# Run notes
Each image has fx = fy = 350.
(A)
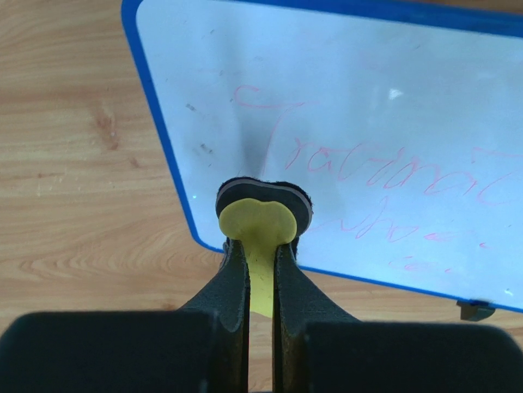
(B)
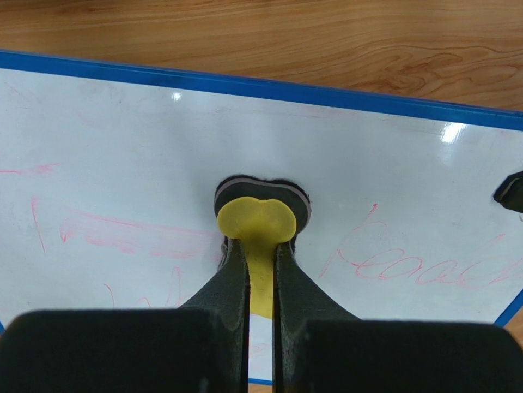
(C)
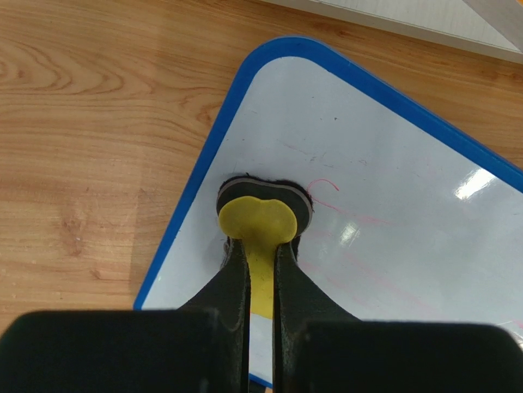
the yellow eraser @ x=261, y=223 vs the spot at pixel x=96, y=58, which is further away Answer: spot at pixel x=96, y=58
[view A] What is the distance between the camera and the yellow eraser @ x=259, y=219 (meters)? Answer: 0.130
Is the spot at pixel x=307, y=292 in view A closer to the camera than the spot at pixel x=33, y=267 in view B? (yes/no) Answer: yes
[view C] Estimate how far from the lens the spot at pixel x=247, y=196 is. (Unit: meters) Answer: 0.131
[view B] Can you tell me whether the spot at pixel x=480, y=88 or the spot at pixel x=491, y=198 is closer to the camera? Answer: spot at pixel x=491, y=198
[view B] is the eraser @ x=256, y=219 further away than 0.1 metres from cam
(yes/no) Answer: yes
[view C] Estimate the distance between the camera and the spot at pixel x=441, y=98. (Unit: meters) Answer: 0.259
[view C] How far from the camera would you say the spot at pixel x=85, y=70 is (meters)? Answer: 0.214
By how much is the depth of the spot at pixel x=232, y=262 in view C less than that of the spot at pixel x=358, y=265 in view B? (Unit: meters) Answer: 0.046
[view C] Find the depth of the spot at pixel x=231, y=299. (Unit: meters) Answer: 0.087
